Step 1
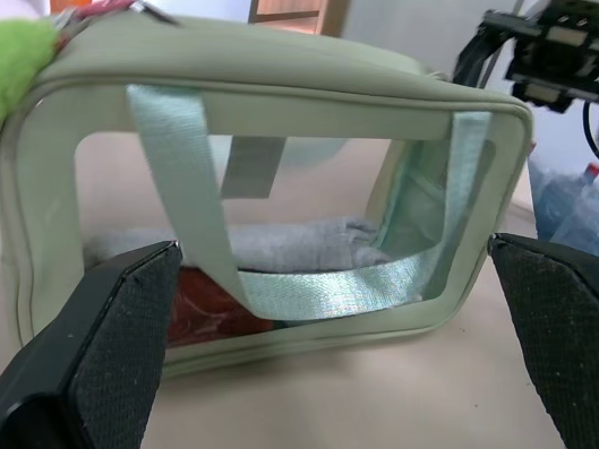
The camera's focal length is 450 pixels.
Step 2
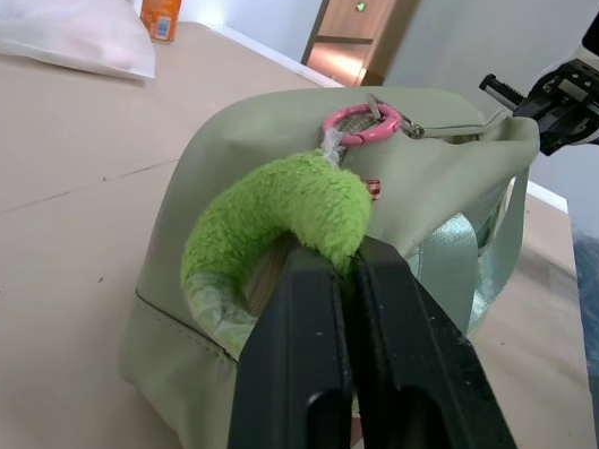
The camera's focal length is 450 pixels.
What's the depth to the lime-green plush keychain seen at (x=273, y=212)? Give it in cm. 9.7 centimeters
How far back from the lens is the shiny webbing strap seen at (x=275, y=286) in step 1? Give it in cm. 21.4 centimeters
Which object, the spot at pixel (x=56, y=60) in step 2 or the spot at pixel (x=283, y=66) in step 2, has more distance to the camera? the spot at pixel (x=283, y=66) in step 2
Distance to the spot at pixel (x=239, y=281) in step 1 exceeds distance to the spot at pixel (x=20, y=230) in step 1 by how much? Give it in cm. 3.4 centimeters
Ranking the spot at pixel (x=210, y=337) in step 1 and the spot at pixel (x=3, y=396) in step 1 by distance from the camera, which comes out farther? the spot at pixel (x=210, y=337) in step 1
